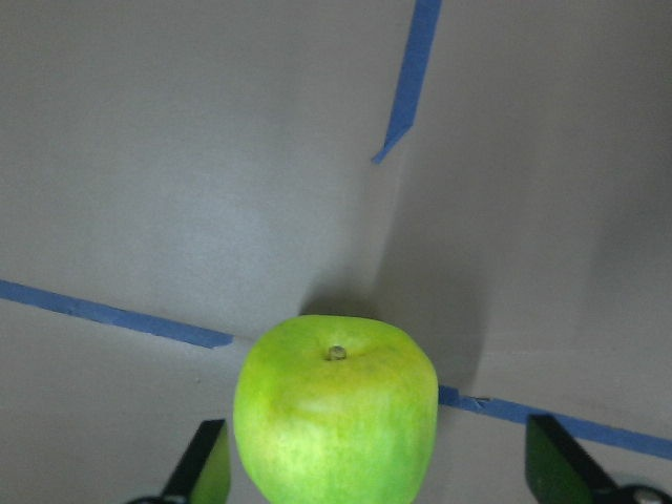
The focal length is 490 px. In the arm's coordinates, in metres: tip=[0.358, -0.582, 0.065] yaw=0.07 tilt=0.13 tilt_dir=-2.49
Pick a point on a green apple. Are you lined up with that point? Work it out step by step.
Green apple: at (336, 410)
Where the gripper would land: (374, 424)
Gap right in the image ≈ -0.013 m
Gap up in the image ≈ 0.005 m
Image right, in the arm's axes = (cos(yaw), sin(yaw)) = (cos(0.07), sin(0.07)) = (0.998, 0.070)
Image up, in the arm's axes = (-sin(yaw), cos(yaw)) = (-0.070, 0.998)
Move = gap right · image right + gap up · image up = -0.013 · (0.998, 0.070) + 0.005 · (-0.070, 0.998) = (-0.013, 0.004) m
Target = tip + move = (0.358, -0.582) + (-0.013, 0.004) = (0.345, -0.578) m
Length of the move = √((-0.013)² + 0.004²) = 0.014 m
Lined up (within 0.02 m)? 0.014 < 0.02, so yes
